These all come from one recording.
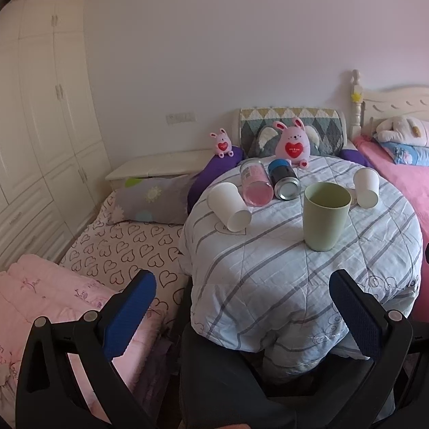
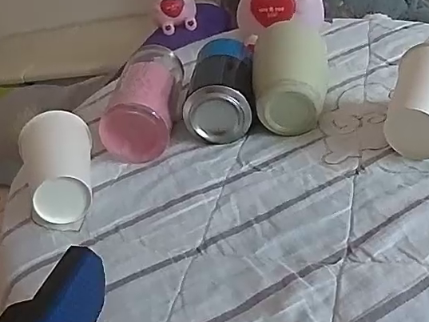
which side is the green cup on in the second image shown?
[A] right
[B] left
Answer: A
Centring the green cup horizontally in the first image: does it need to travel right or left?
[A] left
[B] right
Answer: A
